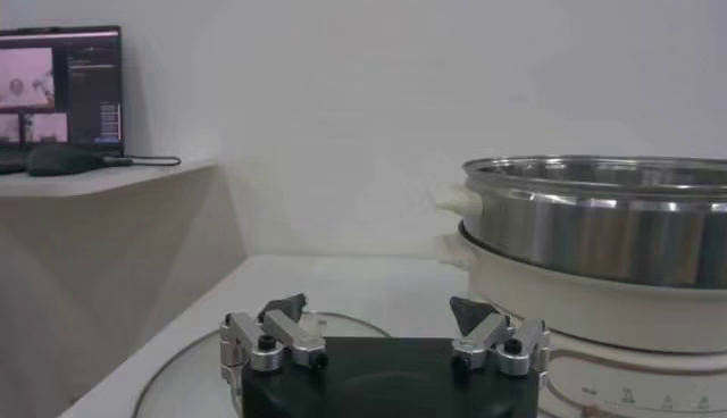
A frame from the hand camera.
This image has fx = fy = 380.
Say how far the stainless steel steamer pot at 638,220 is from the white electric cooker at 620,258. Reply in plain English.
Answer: The real-world distance between the stainless steel steamer pot at 638,220 and the white electric cooker at 620,258 is approximately 3.0 cm.
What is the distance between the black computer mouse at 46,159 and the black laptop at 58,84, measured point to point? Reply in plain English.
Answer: The black computer mouse at 46,159 and the black laptop at 58,84 sit about 36.9 cm from each other.
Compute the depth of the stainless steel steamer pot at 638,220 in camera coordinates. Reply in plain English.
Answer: The depth of the stainless steel steamer pot at 638,220 is 27.2 cm.
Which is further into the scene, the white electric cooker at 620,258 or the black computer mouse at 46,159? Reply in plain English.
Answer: In this photo, of the white electric cooker at 620,258 and the black computer mouse at 46,159, the more distant one is the black computer mouse.
